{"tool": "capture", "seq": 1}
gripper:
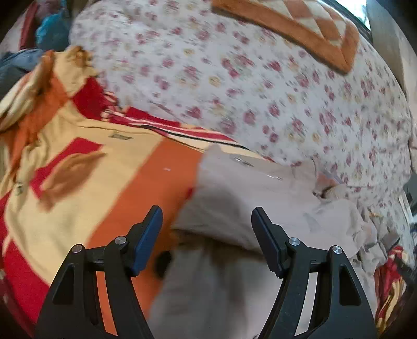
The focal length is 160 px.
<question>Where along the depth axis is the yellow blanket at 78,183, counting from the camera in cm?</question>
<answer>About 16.3 cm</answer>
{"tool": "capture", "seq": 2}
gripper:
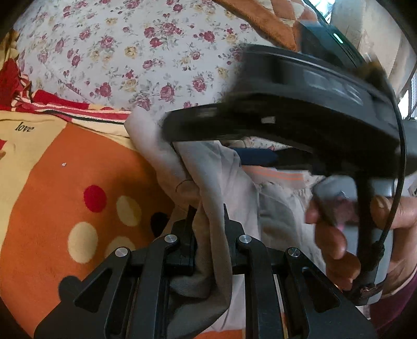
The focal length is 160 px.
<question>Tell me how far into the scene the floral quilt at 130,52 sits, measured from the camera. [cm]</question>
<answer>About 19.6 cm</answer>
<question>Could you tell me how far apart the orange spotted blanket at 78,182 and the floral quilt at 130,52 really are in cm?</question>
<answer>About 22.3 cm</answer>
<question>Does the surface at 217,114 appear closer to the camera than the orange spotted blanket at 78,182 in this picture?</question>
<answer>Yes</answer>
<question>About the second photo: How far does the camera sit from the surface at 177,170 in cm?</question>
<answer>About 11.8 cm</answer>
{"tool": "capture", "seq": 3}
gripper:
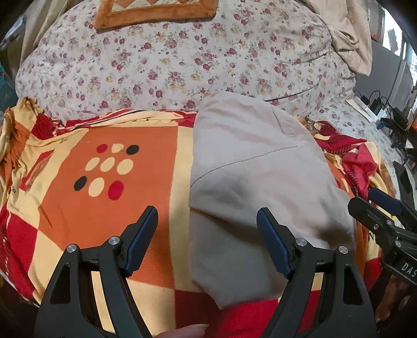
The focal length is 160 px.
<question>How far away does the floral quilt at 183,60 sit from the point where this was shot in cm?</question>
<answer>About 36.9 cm</answer>
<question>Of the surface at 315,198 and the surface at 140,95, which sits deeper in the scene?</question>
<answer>The surface at 140,95</answer>
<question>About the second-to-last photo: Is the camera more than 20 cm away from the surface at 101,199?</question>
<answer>No</answer>
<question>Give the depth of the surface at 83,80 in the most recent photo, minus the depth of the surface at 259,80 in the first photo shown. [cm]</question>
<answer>4.7 cm</answer>
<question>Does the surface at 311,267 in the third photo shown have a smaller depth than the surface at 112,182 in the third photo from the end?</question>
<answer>Yes</answer>
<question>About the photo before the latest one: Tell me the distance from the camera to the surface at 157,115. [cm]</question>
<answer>About 25.6 cm</answer>
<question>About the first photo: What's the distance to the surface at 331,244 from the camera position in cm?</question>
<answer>About 16.6 cm</answer>
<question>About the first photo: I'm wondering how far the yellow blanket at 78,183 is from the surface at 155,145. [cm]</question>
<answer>About 15.0 cm</answer>
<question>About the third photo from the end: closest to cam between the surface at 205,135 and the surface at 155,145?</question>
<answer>The surface at 155,145</answer>
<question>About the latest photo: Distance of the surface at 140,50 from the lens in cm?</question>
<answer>About 34.3 cm</answer>
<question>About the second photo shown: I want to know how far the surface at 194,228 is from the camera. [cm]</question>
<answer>About 8.9 cm</answer>
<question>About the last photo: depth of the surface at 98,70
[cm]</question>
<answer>About 34.0 cm</answer>
